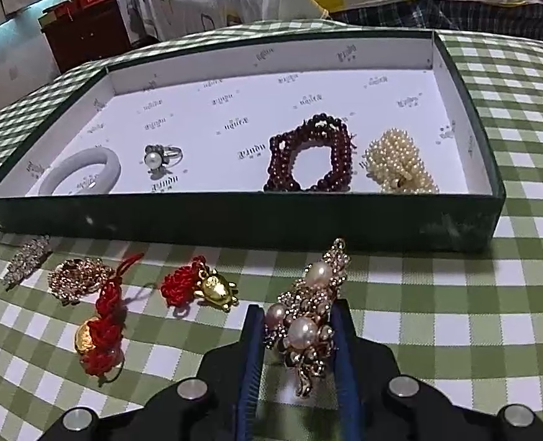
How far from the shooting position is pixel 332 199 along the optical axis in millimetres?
145

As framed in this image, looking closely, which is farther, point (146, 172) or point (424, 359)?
point (146, 172)

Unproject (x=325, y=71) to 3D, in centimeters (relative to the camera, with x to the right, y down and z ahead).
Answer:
(4.5, -12.9, 30.8)

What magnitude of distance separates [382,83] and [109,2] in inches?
79.59

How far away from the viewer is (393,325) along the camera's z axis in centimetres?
13.8

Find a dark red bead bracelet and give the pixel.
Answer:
[308, 163]

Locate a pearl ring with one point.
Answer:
[159, 157]

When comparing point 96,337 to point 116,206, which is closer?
point 96,337

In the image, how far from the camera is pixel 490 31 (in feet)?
2.050

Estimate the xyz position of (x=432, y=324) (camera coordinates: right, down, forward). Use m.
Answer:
(0.062, 0.041, 0.135)

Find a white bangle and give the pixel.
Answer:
[84, 172]

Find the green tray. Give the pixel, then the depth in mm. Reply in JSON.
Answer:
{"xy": [246, 225], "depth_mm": 168}

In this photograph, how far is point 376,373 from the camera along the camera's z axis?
0.080 metres

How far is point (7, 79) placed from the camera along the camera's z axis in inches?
75.61

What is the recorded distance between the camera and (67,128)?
307mm

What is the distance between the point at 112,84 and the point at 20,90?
2335 mm

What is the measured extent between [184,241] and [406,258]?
10.8 cm

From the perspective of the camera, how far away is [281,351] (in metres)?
0.133

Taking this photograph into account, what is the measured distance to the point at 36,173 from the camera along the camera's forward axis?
275mm

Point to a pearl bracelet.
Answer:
[398, 169]

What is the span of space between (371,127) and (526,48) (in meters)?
0.236

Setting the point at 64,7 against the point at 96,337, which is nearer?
the point at 96,337
